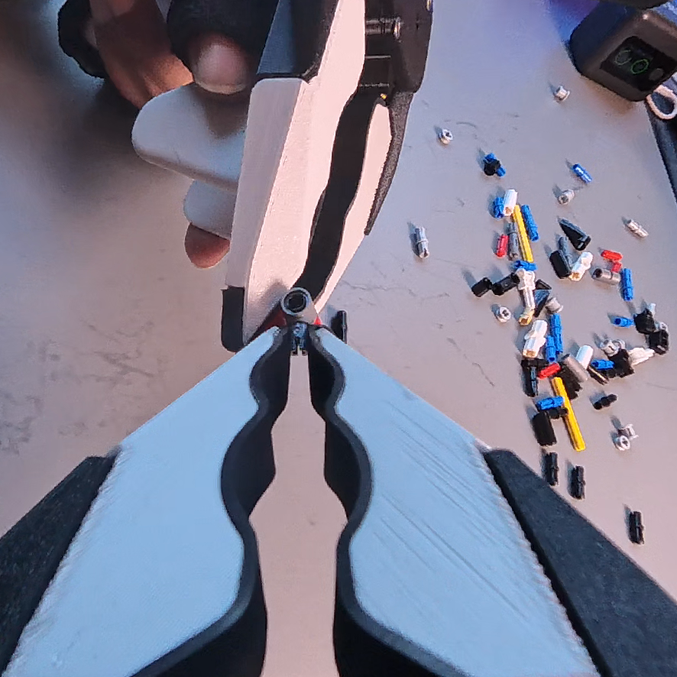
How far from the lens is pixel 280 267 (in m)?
0.156

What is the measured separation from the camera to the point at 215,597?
69mm

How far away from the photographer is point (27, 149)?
236mm

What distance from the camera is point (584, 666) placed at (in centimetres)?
6.4

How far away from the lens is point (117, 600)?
0.068 meters

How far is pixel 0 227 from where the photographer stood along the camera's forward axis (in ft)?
0.708

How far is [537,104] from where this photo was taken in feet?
1.513
